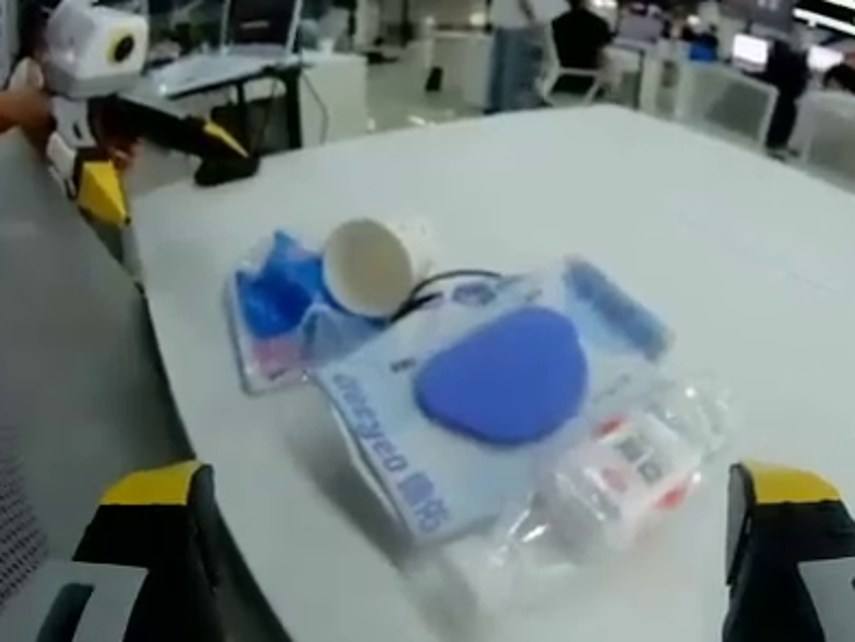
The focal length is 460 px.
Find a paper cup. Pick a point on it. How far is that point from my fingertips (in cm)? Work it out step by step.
Where the fingertips would meet: at (504, 459), depth ≈ 12.8 cm
Paper cup: at (377, 262), depth ≈ 31.6 cm
Forward = object depth − fingertip depth = 31.6 − 12.8 = 18.8 cm
Right of the fingertips ≈ -7.3 cm
Down from the fingertips ≈ -6.1 cm
Distance = √(forward² + right² + down²) = √(18.8² + (-7.3)² + (-6.1)²) = 21.1 cm
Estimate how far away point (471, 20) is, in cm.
485.0
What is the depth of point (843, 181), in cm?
156.1
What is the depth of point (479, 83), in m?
4.26
